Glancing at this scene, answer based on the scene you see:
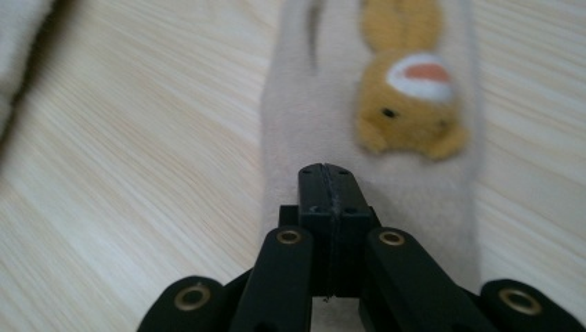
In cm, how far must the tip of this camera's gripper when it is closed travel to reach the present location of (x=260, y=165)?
3.2

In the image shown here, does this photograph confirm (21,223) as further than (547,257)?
Yes

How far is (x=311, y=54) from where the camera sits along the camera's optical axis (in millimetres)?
153

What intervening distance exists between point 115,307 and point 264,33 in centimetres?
14.5

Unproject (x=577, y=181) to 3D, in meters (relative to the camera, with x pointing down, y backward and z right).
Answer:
(0.006, -0.118, 0.112)

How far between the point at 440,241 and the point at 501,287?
4.8 centimetres

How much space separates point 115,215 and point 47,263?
33 mm

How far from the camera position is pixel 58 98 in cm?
15.8

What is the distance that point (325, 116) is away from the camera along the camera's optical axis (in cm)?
13.9

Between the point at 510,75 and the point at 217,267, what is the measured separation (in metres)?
0.156

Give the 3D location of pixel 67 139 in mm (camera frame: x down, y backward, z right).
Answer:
(-13, -149, -112)

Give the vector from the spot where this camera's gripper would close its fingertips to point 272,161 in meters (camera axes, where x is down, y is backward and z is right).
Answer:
(-0.009, -0.022, -0.018)

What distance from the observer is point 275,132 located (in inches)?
5.49

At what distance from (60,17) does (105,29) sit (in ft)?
0.113

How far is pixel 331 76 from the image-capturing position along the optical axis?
0.482 feet

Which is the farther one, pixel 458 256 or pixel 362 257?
pixel 458 256

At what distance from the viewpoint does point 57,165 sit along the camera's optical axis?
14.4cm

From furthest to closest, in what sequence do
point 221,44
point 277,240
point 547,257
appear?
1. point 221,44
2. point 547,257
3. point 277,240

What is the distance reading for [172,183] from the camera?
135 millimetres

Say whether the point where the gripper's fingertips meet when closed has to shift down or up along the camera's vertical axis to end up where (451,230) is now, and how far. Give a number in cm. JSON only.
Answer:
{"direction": "down", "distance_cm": 1.8}

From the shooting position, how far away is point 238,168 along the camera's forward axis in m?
0.135

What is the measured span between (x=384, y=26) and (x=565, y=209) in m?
0.111

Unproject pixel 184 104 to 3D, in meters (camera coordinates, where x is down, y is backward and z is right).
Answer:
(-0.030, -0.149, -0.054)

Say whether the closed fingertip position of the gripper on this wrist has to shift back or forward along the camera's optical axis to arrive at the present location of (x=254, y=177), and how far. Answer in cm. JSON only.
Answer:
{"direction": "forward", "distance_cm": 2.0}

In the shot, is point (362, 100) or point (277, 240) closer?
point (277, 240)

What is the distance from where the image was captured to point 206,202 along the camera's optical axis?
130 millimetres

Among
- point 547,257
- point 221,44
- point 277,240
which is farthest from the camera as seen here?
point 221,44
